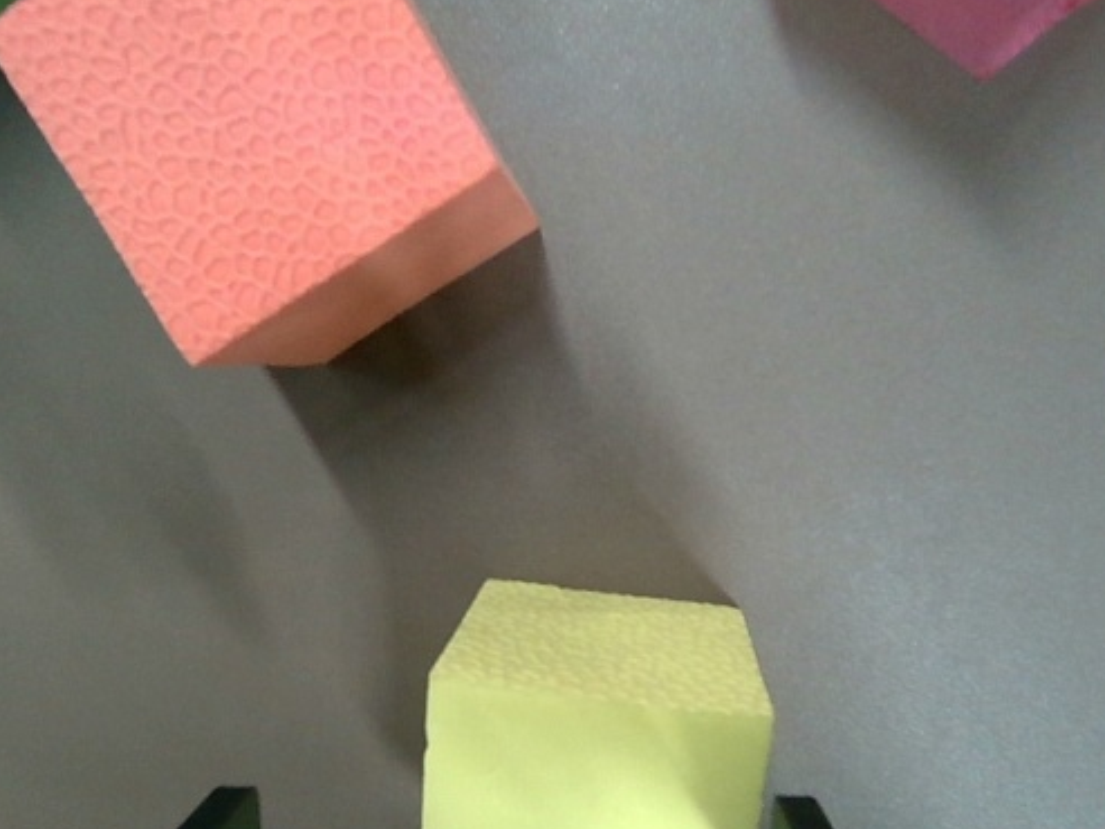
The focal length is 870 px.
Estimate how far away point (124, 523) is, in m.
0.210
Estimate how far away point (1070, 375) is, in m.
0.186
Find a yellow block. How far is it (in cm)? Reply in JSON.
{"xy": [599, 816], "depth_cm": 14.9}
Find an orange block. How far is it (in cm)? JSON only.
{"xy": [263, 144], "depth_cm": 13.0}
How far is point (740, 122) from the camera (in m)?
0.182
